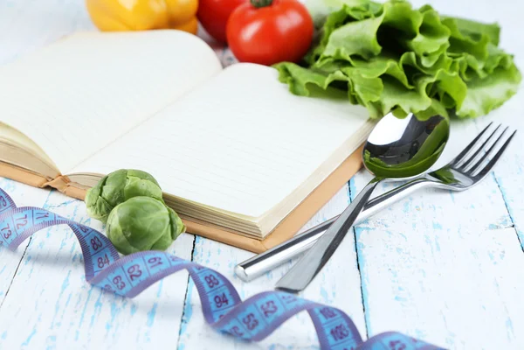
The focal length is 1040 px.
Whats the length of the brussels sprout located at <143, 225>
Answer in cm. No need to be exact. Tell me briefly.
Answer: About 4 cm, I think.
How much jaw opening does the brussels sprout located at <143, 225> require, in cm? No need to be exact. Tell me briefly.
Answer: 3 cm or so.
